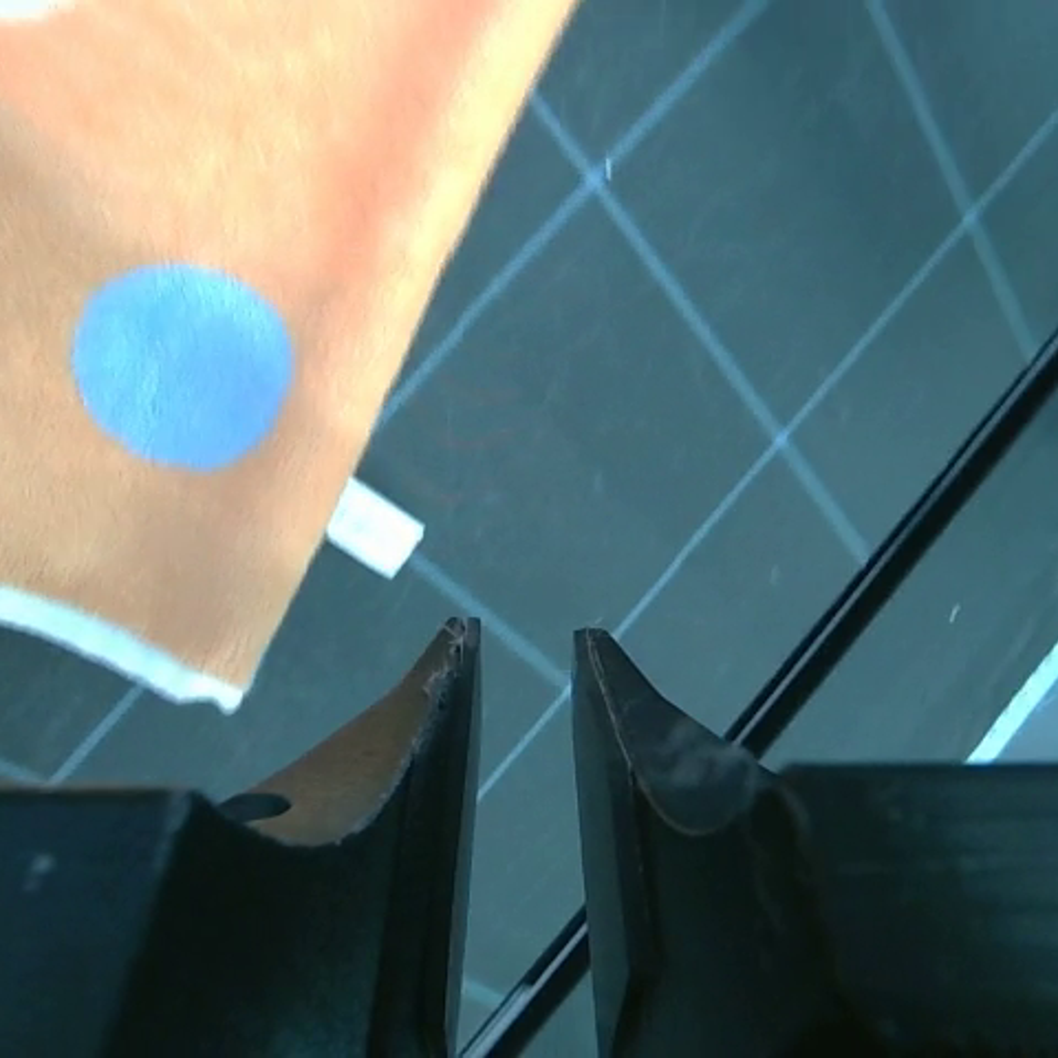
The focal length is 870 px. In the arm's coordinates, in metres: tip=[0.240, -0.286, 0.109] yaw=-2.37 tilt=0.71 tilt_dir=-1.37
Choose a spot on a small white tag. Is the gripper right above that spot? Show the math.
Small white tag: at (373, 530)
Going straight down, the gripper lands at: (375, 505)
Gap right in the picture ~ -0.001 m
Gap up in the picture ~ -0.006 m
Picture right, in the arm's axes = (cos(yaw), sin(yaw)) = (cos(-2.37), sin(-2.37)) = (-0.717, -0.697)
Picture up, in the arm's axes = (-sin(yaw), cos(yaw)) = (0.697, -0.717)
Move = gap right * picture right + gap up * picture up = -0.001 * (-0.717, -0.697) + (-0.006) * (0.697, -0.717) = (-0.003, 0.005) m
New position = tip + move = (0.240, -0.286) + (-0.003, 0.005) = (0.237, -0.281) m
Length of the move = sqrt((-0.003)**2 + 0.005**2) = 0.006 m
Lined up (within 0.02 m)? 0.006 < 0.02, so yes
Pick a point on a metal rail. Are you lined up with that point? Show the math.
Metal rail: at (1043, 378)
Going straight down, the gripper lands at: (375, 505)
Gap right in the picture ~ 0.273 m
Gap up in the picture ~ 0.022 m
Picture right, in the arm's axes = (cos(yaw), sin(yaw)) = (cos(-2.37), sin(-2.37)) = (-0.717, -0.697)
Picture up, in the arm's axes = (-sin(yaw), cos(yaw)) = (0.697, -0.717)
Move = gap right * picture right + gap up * picture up = 0.273 * (-0.717, -0.697) + 0.022 * (0.697, -0.717) = (-0.180, -0.206) m
New position = tip + move = (0.240, -0.286) + (-0.180, -0.206) = (0.060, -0.492) m
Length of the move = sqrt((-0.180)**2 + (-0.206)**2) = 0.274 m
Lined up (within 0.02 m)? 0.274 >= 0.02, so no
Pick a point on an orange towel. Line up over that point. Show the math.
Orange towel: at (168, 287)
Going straight down, the gripper lands at: (375, 505)
Gap right in the picture ~ -0.047 m
Gap up in the picture ~ 0.057 m
Picture right, in the arm's axes = (cos(yaw), sin(yaw)) = (cos(-2.37), sin(-2.37)) = (-0.717, -0.697)
Picture up, in the arm's axes = (-sin(yaw), cos(yaw)) = (0.697, -0.717)
Move = gap right * picture right + gap up * picture up = -0.047 * (-0.717, -0.697) + 0.057 * (0.697, -0.717) = (0.073, -0.008) m
New position = tip + move = (0.240, -0.286) + (0.073, -0.008) = (0.313, -0.294) m
Length of the move = sqrt(0.073**2 + (-0.008)**2) = 0.073 m
Lined up before the move (within 0.02 m)? 0.073 >= 0.02, so no
